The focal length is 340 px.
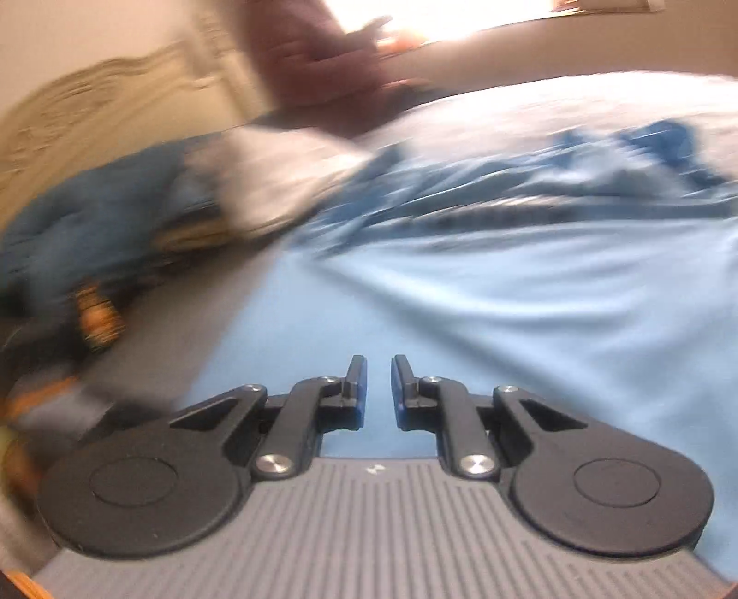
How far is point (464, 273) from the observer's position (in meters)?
0.291

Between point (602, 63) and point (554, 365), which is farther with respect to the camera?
point (602, 63)

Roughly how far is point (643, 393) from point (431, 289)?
0.635 feet

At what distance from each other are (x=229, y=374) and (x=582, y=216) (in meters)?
0.384

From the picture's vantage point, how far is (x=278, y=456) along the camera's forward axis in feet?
0.205

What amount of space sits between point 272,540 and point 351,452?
171mm

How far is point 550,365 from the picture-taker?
18.8 cm

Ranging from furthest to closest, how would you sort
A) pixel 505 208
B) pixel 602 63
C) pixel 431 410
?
pixel 602 63 > pixel 505 208 > pixel 431 410

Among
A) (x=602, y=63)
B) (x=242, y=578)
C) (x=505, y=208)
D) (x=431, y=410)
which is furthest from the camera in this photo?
(x=602, y=63)

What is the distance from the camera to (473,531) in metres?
0.042

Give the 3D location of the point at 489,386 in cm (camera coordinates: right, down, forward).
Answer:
(6.9, 4.8, 19.8)

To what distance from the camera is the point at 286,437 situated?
69 millimetres

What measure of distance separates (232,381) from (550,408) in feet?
1.034

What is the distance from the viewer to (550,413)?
0.078 meters

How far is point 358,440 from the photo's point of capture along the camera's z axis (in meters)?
0.207

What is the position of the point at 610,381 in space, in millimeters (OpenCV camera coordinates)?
(132, 42, 158)

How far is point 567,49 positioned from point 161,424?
5.227ft

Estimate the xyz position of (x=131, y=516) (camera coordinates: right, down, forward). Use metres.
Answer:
(-0.042, 0.036, 0.039)

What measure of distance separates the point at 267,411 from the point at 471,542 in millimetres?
64

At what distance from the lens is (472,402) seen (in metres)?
0.088

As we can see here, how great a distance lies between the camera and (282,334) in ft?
1.143

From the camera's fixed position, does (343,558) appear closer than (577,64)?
Yes

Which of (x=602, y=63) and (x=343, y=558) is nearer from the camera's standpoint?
(x=343, y=558)
